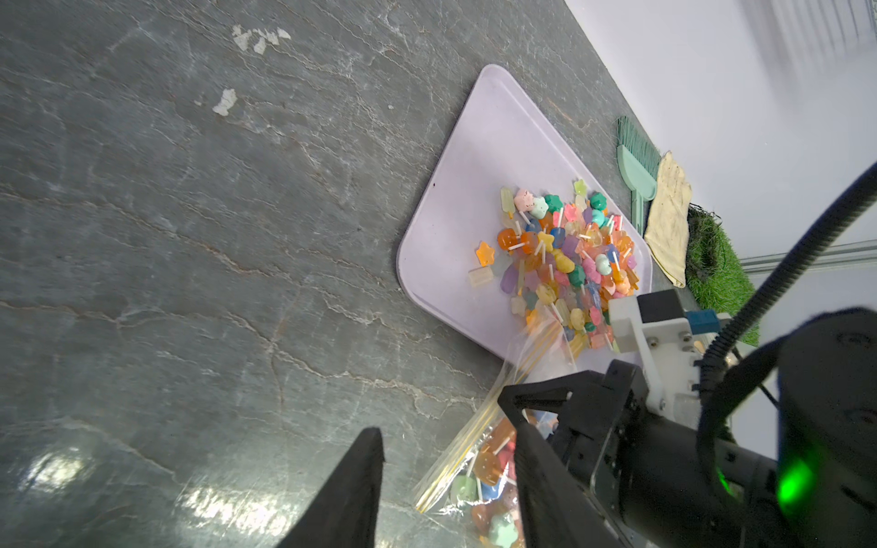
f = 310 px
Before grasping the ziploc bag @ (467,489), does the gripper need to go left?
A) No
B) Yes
A) No
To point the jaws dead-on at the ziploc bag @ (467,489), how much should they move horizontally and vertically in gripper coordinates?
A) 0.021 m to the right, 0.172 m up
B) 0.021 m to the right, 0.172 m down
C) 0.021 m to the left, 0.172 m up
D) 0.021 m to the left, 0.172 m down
B) 0.021 m to the right, 0.172 m down
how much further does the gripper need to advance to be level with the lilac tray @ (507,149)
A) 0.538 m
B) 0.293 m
B) 0.293 m
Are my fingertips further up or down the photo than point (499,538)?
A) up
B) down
A) up
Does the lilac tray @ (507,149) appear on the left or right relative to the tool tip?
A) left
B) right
B) right
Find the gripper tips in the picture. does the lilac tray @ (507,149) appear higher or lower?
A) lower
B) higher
B) higher
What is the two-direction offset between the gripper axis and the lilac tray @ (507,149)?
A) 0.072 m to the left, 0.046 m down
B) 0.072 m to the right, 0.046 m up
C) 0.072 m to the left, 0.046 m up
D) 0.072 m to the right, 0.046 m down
B) 0.072 m to the right, 0.046 m up
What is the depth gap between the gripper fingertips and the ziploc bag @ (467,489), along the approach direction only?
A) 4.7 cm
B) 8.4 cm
B) 8.4 cm
